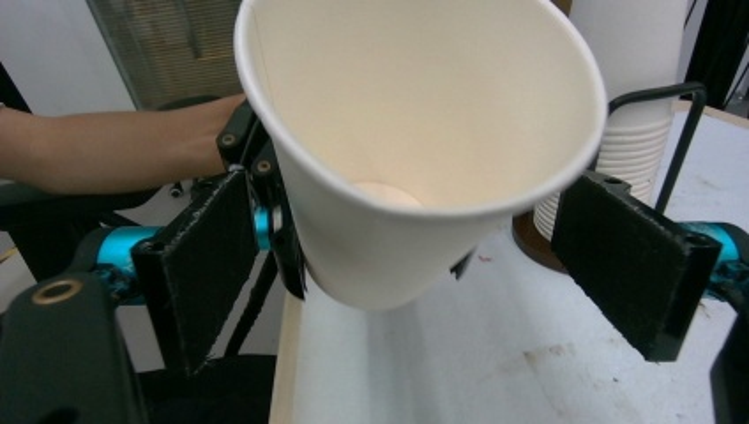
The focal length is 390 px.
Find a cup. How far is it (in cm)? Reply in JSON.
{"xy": [433, 124], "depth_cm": 12.1}
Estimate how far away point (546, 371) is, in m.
0.22
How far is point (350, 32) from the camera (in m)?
0.10
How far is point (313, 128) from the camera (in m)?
0.12
